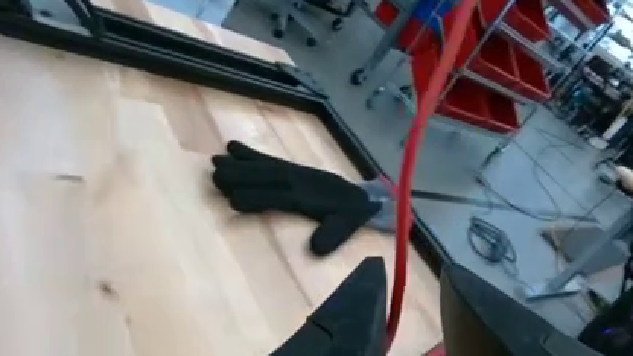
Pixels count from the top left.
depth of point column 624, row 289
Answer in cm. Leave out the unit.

230.8

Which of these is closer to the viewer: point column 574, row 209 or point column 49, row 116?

point column 49, row 116

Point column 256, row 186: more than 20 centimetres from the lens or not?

yes

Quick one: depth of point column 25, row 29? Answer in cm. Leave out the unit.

44.1

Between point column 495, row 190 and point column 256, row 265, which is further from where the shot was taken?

point column 495, row 190

